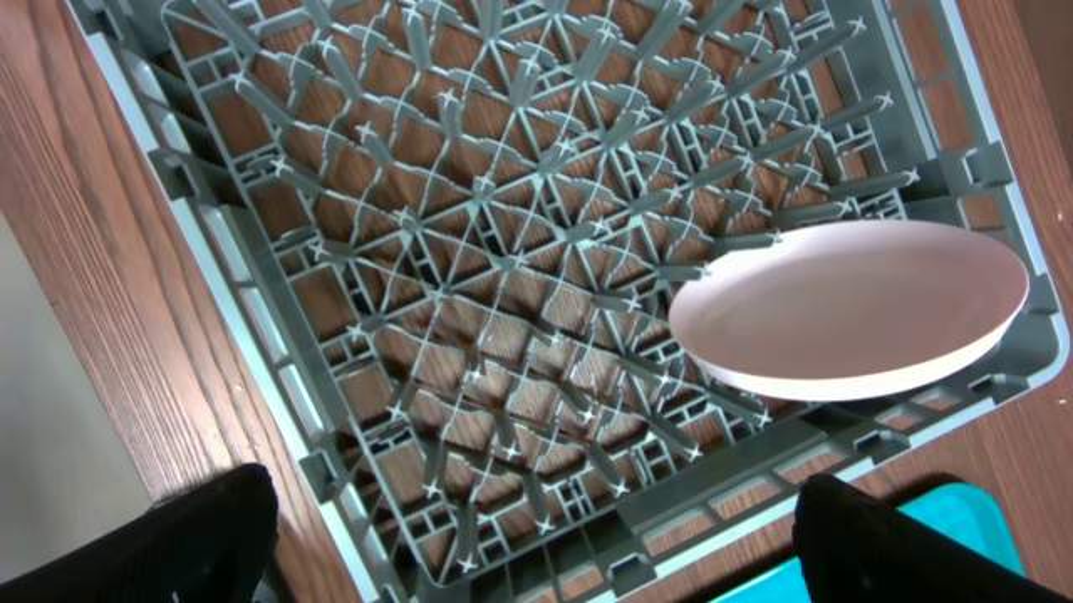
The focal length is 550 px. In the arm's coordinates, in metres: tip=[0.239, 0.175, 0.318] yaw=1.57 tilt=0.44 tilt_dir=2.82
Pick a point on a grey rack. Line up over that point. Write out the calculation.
Grey rack: at (419, 252)
Spot straight below the gripper: (472, 330)
Error right in the picture ~ -0.039 m
Error up in the picture ~ 0.059 m
Picture right, in the arm's axes = (cos(yaw), sin(yaw)) = (cos(1.57), sin(1.57)) = (0.001, 1.000)
Picture up, in the arm's axes = (-sin(yaw), cos(yaw)) = (-1.000, 0.001)
Move = error right * picture right + error up * picture up = -0.039 * (0.001, 1.000) + 0.059 * (-1.000, 0.001) = (-0.059, -0.039) m
Target = tip + move = (0.239, 0.175) + (-0.059, -0.039) = (0.180, 0.136) m
Distance to move = sqrt((-0.059)**2 + (-0.039)**2) = 0.071 m
Lined up already (within 0.02 m)? 0.071 >= 0.02, so no
